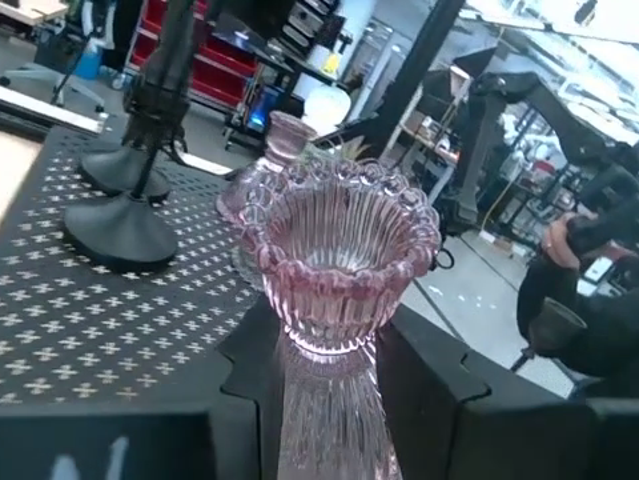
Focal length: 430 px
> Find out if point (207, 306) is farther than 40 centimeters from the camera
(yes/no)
No.
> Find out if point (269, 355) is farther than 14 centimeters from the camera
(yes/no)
No.
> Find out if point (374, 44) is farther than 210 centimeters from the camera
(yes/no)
Yes.
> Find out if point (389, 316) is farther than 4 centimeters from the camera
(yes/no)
Yes.
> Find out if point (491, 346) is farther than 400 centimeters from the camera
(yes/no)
No.
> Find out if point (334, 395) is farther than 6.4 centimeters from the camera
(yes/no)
Yes.
